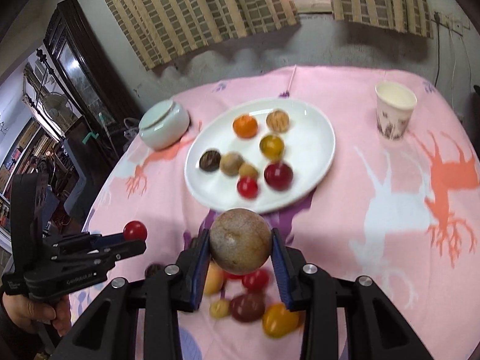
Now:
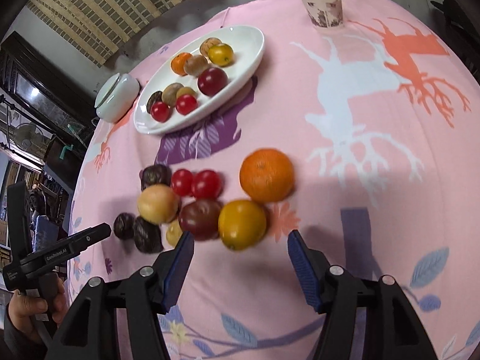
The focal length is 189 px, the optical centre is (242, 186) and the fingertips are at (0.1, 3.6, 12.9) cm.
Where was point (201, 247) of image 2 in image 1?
[240, 326]
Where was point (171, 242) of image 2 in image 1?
[213, 315]
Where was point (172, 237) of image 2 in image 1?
[216, 313]
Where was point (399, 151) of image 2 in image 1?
[406, 286]
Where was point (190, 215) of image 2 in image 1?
[240, 304]
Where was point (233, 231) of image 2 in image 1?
[272, 325]
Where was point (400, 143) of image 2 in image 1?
[409, 280]
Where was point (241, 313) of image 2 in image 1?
out of view
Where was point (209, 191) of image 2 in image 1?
[258, 286]
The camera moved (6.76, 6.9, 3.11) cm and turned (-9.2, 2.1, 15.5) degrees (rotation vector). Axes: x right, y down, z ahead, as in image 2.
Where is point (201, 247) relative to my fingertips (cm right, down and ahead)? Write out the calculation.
Match in image 1: (240, 326)
Lens distortion: too large to triangulate
Estimated depth ≈ 17.8 cm
Right of the camera ≈ -4.1 cm
Down from the camera ≈ 6.1 cm
From the fingertips = (right, down, depth) - fingertips = (-4.1, 6.1, 17.8) - (0.1, 3.6, 12.9) = (-4.2, 2.5, 4.9) cm
Between the fingers? no
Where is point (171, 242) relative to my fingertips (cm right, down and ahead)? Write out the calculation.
Match in image 1: (213, 315)
Lens distortion: too large to triangulate
Estimated depth ≈ 17.2 cm
Right of the camera ≈ -7.0 cm
Down from the camera ≈ 5.6 cm
From the fingertips = (right, down, depth) - fingertips = (-7.0, 5.6, 17.2) - (0.1, 3.6, 12.9) = (-7.1, 2.0, 4.3) cm
Between the fingers? no
